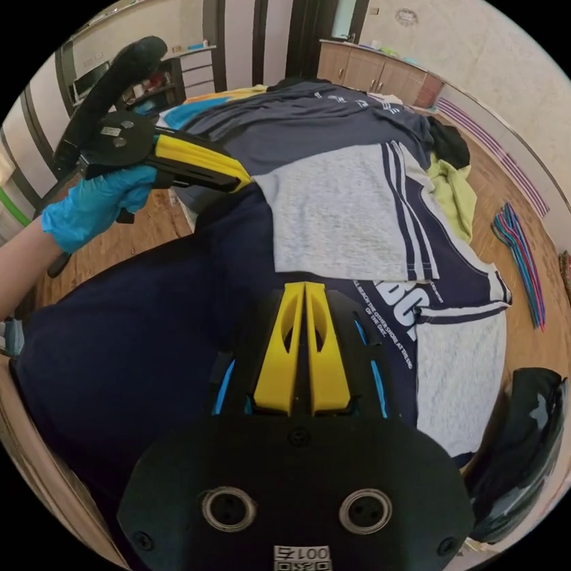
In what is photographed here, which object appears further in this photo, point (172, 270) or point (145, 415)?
point (172, 270)

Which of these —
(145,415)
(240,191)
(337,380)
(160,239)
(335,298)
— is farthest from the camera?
(160,239)

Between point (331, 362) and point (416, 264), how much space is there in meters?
0.212

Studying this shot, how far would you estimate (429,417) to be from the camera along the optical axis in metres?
0.147

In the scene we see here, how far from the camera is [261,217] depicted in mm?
215

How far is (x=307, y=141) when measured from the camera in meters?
0.273

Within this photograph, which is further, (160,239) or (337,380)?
(160,239)

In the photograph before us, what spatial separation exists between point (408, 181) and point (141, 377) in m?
0.502

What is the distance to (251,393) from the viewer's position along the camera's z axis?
6.1 centimetres

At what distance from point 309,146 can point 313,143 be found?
1.2 centimetres

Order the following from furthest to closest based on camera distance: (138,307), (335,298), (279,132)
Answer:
(279,132), (138,307), (335,298)

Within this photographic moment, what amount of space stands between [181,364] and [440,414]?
0.972 feet

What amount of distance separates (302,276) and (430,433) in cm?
24.1

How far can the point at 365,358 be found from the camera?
0.227 feet

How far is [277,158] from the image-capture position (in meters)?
0.264

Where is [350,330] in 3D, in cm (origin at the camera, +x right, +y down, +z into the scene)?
(2.9, 2.0, 8.2)

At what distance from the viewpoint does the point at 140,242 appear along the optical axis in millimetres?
932

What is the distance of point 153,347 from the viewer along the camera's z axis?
0.548ft

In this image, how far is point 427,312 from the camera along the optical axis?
0.193 m

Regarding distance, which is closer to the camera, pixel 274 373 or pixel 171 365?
pixel 274 373

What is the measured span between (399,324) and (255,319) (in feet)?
0.623

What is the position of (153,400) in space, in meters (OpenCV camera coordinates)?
(-0.133, 0.113, 0.144)

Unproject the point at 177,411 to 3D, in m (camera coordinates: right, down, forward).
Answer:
(-0.107, 0.123, 0.148)
